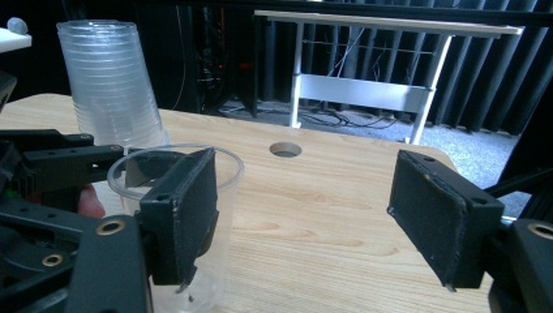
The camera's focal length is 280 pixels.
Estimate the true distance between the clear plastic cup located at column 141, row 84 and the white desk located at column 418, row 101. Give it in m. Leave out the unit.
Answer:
1.669
